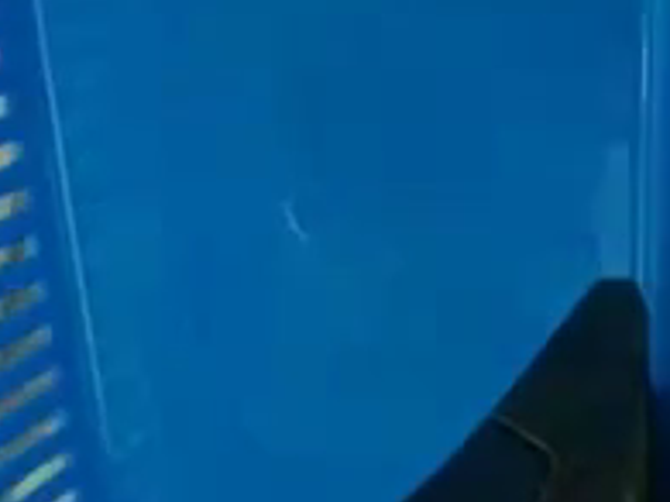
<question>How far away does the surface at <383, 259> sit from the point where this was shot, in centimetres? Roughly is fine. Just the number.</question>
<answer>20</answer>
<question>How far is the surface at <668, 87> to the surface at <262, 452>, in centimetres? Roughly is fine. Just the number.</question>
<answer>16</answer>
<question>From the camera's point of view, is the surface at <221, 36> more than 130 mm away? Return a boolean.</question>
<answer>True</answer>
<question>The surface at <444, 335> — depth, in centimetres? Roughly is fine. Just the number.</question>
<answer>20</answer>
